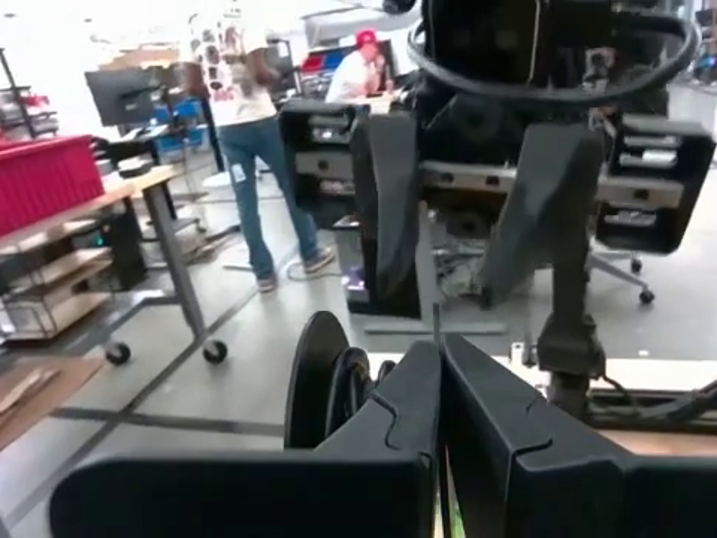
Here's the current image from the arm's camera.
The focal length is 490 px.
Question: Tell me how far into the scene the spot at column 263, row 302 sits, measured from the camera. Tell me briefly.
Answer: That's 3.32 m.

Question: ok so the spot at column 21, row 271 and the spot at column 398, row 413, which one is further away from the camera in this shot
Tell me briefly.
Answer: The spot at column 21, row 271 is further.

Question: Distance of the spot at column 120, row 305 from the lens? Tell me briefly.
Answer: Somewhere near 2.54 m.

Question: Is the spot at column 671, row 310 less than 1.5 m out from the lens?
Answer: No

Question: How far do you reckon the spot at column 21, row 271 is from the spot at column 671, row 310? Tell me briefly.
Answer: My estimate is 3.14 m.

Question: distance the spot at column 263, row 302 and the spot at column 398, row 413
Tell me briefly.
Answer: It comes to 3.32 m.

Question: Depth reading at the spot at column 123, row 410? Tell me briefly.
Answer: That's 2.41 m.

